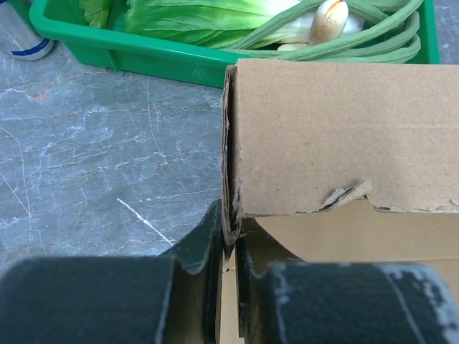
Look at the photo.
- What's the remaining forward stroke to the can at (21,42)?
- 18.8 cm
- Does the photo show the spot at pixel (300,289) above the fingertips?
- no
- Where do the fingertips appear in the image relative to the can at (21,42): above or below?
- below
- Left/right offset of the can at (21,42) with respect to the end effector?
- left 20.0 cm
